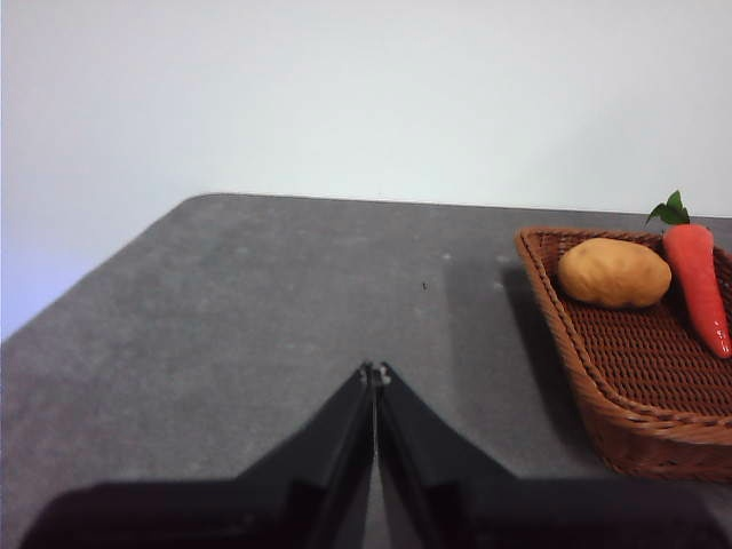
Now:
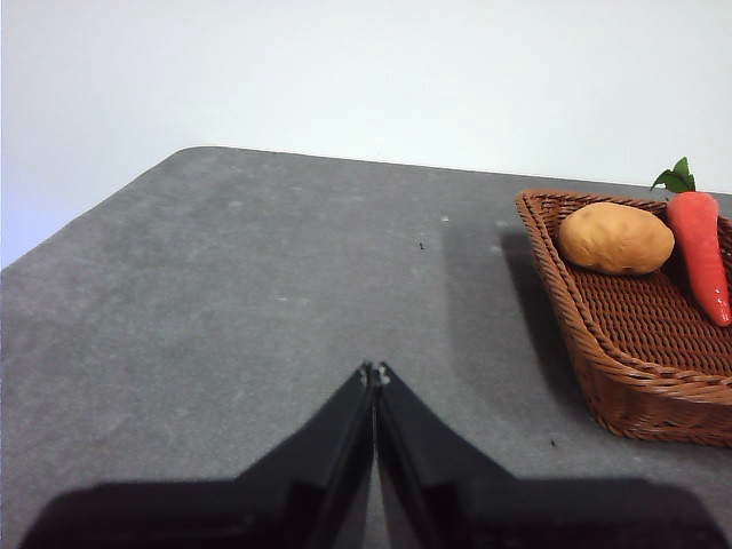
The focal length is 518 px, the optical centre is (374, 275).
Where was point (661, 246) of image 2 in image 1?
[659, 280]
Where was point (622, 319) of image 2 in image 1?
[624, 355]
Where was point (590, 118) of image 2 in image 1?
[585, 151]
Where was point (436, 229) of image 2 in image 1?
[438, 267]
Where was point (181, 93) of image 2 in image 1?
[187, 144]
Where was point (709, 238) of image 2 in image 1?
[706, 270]
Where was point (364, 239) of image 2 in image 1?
[368, 281]
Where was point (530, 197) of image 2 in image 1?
[527, 235]
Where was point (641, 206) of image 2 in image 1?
[637, 240]
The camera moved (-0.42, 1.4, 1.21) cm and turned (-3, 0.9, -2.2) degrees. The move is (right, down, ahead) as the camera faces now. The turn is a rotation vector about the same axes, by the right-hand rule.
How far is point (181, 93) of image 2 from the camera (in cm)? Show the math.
Same point in image 1: (187, 144)
Lens distortion: small
With the camera's turn undone = (187, 144) rotated by (3, -0.9, 2.2) degrees = (181, 106)
Parallax in y = 106 - 93 = 13 px
Pixels from centre = 106 - 275 = -169 px
Depth = (focal length * move down - pixels from centre * move ahead) / parallax = (518 * 1.4 - (-169) * 1.21) / 13 = (725.2 - (-204.49)) / 13 = 929.69 / 13 = 71.5 cm
